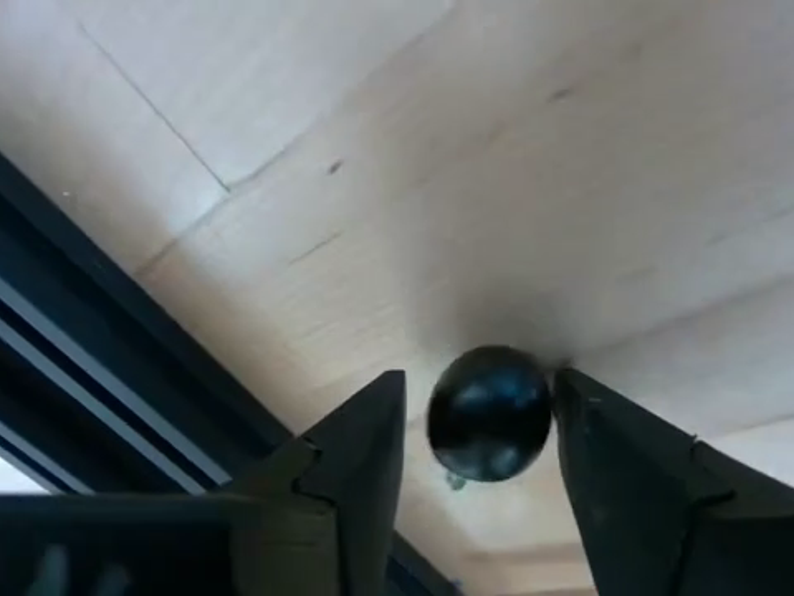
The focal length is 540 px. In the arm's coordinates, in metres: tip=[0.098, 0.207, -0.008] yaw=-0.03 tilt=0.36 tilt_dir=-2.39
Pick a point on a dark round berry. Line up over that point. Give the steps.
Dark round berry: at (488, 416)
Spot straight below the gripper: (484, 396)
Gap right in the image ≈ 0.003 m
Gap up in the image ≈ 0.011 m (measured parallel to the ground, though from here the point appears below the landing spot)
Image right, in the arm's axes = (cos(yaw), sin(yaw)) = (cos(-0.03), sin(-0.03)) = (1.000, -0.030)
Image up, in the arm's axes = (-sin(yaw), cos(yaw)) = (0.030, 1.000)
Move = gap right × image right + gap up × image up = 0.003 × (1.000, -0.030) + 0.011 × (0.030, 1.000) = (0.003, 0.011) m
Target = tip + move = (0.098, 0.207) + (0.003, 0.011) = (0.101, 0.218) m
Distance to move = √(0.003² + 0.011²) = 0.011 m
Lined up before the move (within 0.02 m)? 0.011 < 0.02, so yes
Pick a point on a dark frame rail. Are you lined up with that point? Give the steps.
Dark frame rail: at (52, 333)
Spot straight below the gripper: (484, 396)
Gap right in the image ≈ -0.084 m
Gap up in the image ≈ 0.012 m
Image right, in the arm's axes = (cos(yaw), sin(yaw)) = (cos(-0.03), sin(-0.03)) = (1.000, -0.030)
Image up, in the arm's axes = (-sin(yaw), cos(yaw)) = (0.030, 1.000)
Move = gap right × image right + gap up × image up = -0.084 × (1.000, -0.030) + 0.012 × (0.030, 1.000) = (-0.084, 0.015) m
Target = tip + move = (0.098, 0.207) + (-0.084, 0.015) = (0.014, 0.222) m
Distance to move = √((-0.084)² + 0.015²) = 0.085 m
Lined up (within 0.02 m)? 0.085 ≥ 0.02, so no
